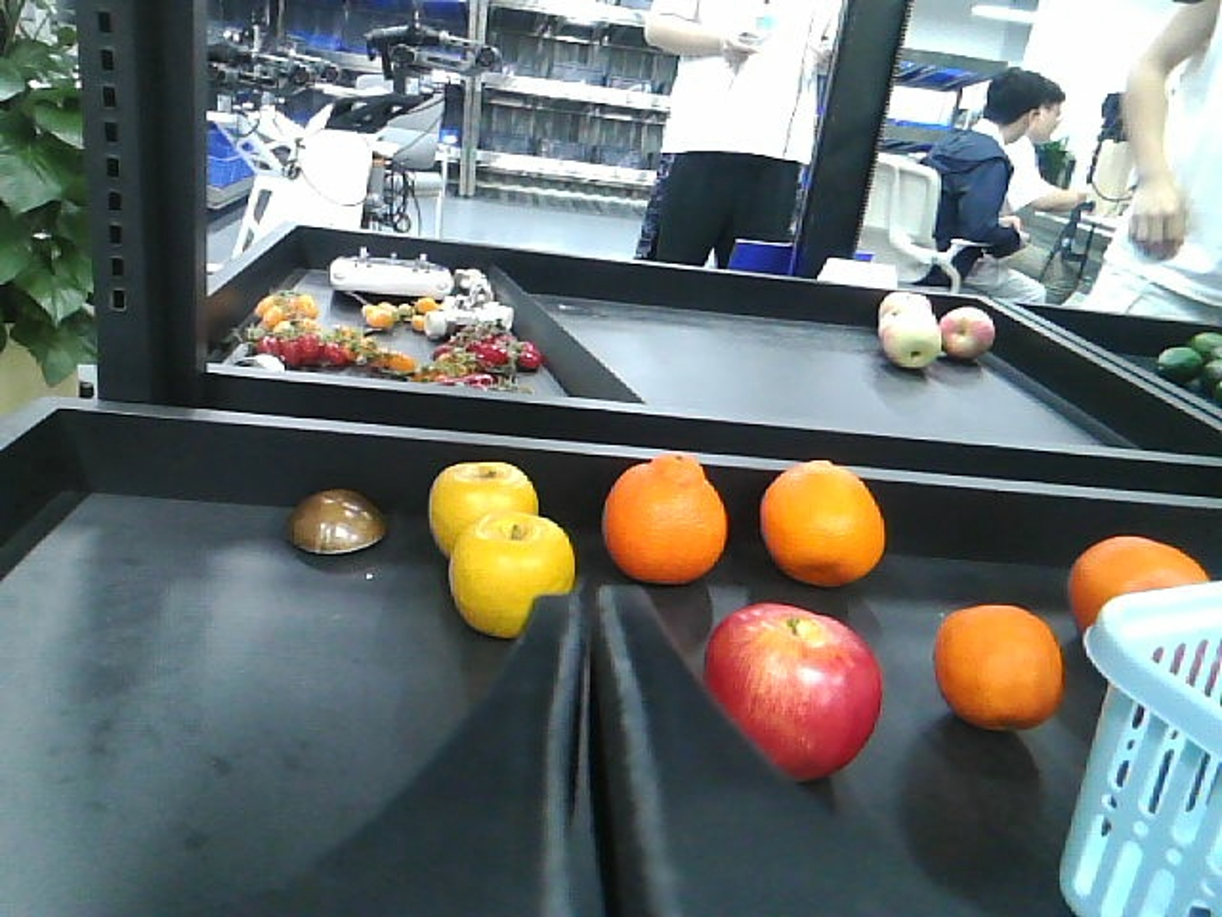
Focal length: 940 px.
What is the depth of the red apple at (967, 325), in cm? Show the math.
Real size ≈ 8.0 cm
Opposite edges: (967, 306), (967, 358)
Size in pixels = 358 − 306 = 52 px
Distance = focal length × real size / size in pixels = 940 × 8.0 / 52 = 144.6 cm
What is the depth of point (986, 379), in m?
1.405
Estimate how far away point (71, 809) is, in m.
0.434
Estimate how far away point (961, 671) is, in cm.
58.1
